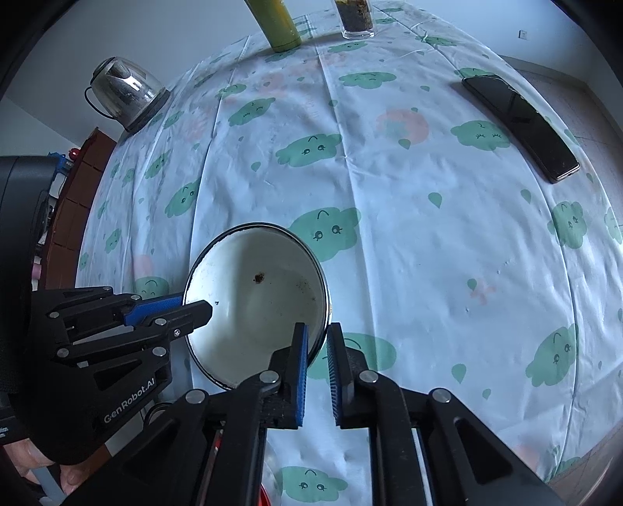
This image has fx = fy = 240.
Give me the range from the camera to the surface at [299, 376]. About 8 centimetres
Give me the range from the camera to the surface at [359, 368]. About 9 centimetres
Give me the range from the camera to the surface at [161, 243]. About 25 centimetres
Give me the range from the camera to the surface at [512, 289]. About 13 centimetres
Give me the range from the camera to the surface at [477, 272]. About 14 centimetres
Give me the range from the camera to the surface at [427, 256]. About 16 centimetres
